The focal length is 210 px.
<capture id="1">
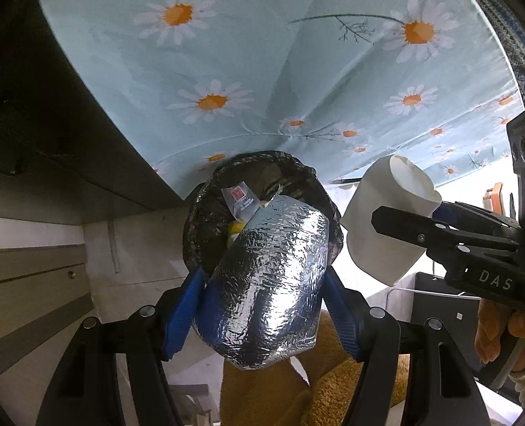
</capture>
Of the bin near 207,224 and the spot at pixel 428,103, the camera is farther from the bin near 207,224.
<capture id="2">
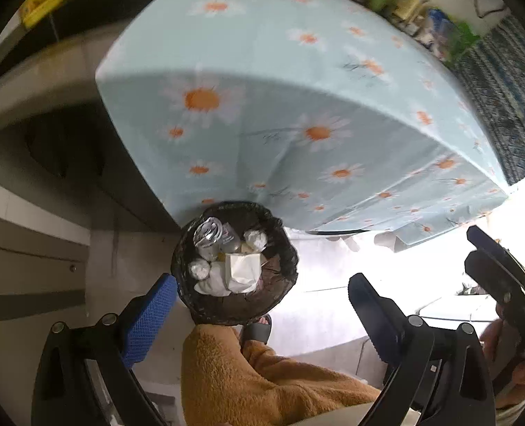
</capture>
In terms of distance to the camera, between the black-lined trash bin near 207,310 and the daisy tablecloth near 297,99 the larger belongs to the black-lined trash bin.
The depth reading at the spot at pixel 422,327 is 5.9 cm.
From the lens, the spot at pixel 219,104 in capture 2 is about 14.5 cm away.
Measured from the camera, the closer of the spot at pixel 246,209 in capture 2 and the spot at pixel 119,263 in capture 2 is the spot at pixel 246,209 in capture 2.
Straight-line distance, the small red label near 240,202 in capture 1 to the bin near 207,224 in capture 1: 7.1 cm.
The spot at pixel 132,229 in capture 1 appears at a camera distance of 72.9 cm.
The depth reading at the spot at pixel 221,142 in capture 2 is 20.2 cm.
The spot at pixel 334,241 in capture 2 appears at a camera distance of 108.9 cm.
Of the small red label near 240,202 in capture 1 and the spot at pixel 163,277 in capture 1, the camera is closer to the small red label near 240,202 in capture 1.
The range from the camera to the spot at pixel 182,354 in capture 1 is 74.0 cm.
